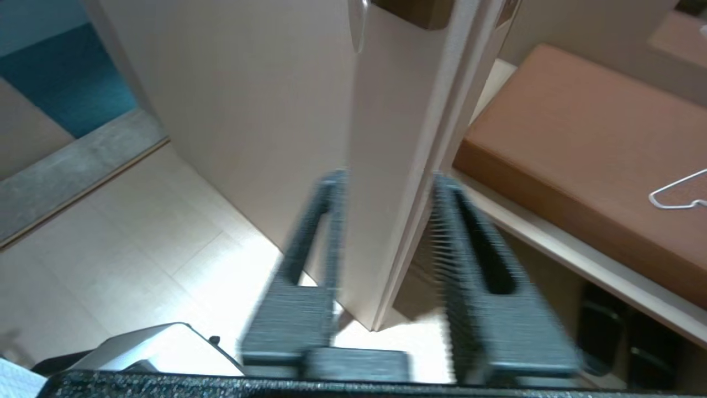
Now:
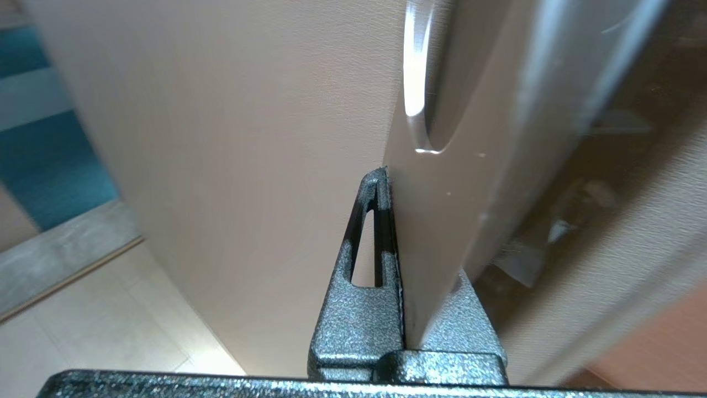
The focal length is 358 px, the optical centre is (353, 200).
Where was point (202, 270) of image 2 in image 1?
[230, 135]
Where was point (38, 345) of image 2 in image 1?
[99, 225]
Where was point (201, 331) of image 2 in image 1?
[231, 212]
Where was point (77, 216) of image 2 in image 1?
[104, 125]
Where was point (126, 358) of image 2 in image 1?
[171, 232]
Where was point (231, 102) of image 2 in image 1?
out of view
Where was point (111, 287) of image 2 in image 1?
[148, 180]
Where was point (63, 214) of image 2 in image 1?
[92, 123]
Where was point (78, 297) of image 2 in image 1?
[121, 189]
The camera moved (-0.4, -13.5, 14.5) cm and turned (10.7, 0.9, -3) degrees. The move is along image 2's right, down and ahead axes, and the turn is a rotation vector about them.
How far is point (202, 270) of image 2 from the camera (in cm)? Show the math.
In image 1: (230, 135)
Lens distortion: small
Without the rotation = (230, 135) rotated by (-10.7, -0.9, 3) degrees = (228, 196)
Shift in y = 196 − 270 = -74 px
Pixels from centre = 196 − 200 = -4 px
Depth = (focal length × move down − pixels from centre × move ahead) / shift = (358 × (-13.5) − (-4) × 14.5) / (-74) = (-4833 − (-58)) / (-74) = -4775 / (-74) = 64.5 cm
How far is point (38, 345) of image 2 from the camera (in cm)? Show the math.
In image 1: (99, 225)
Lens distortion: small
Without the rotation = (99, 225) rotated by (-10.7, -0.9, 3) degrees = (80, 280)
Shift in y = 280 − 345 = -65 px
Pixels from centre = 280 − 200 = 80 px
Depth = (focal length × move down − pixels from centre × move ahead) / shift = (358 × (-13.5) − 80 × 14.5) / (-65) = (-4833 − 1160) / (-65) = -5993 / (-65) = 92.2 cm
